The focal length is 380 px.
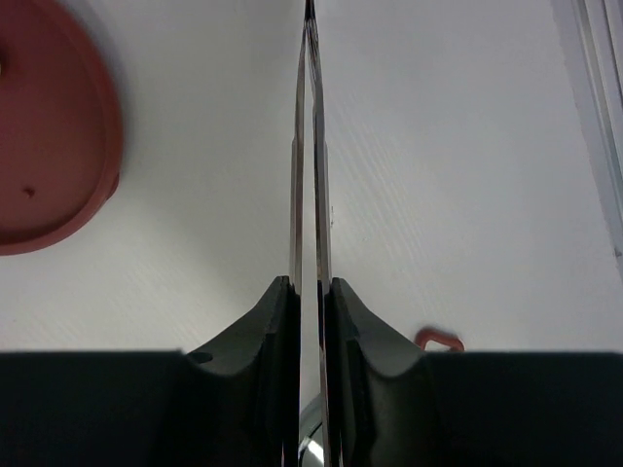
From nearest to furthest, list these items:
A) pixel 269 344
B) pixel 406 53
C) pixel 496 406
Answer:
pixel 496 406, pixel 269 344, pixel 406 53

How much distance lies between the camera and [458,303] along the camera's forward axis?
0.273 meters

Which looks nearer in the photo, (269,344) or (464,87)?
(269,344)

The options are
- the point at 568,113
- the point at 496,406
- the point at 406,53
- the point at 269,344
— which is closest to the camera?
the point at 496,406

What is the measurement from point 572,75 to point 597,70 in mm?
17

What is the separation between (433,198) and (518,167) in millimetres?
60

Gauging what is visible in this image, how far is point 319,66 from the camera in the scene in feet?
0.675

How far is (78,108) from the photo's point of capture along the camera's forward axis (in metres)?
0.193

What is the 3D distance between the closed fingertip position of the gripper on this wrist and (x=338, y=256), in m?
0.099

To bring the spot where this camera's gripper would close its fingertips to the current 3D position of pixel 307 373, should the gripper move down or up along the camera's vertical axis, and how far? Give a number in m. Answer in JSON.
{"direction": "down", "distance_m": 0.079}

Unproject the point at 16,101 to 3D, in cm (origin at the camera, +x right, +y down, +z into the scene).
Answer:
(-14.9, -6.8, 18.8)

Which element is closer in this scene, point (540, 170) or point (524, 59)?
point (524, 59)

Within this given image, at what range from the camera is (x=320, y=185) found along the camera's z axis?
229 millimetres

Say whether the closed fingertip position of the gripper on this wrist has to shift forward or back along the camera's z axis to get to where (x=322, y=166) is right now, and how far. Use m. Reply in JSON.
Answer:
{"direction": "forward", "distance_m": 0.076}

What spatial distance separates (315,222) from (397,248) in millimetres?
58

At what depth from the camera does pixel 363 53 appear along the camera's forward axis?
207 millimetres

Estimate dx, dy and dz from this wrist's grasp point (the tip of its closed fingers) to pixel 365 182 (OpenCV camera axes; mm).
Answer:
(32, -53, 83)

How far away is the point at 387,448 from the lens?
0.061 metres

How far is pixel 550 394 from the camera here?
0.032 metres

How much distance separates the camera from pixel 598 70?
0.766 feet

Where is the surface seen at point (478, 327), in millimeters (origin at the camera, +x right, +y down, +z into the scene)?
(122, 67, 283)

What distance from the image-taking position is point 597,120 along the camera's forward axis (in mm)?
244

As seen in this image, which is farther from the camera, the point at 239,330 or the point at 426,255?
the point at 426,255

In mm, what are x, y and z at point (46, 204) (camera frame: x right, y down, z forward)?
(-148, -18, 207)

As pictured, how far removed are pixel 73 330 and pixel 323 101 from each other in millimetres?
208

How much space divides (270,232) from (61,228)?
4.49 inches

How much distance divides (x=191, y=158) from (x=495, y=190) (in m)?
0.191
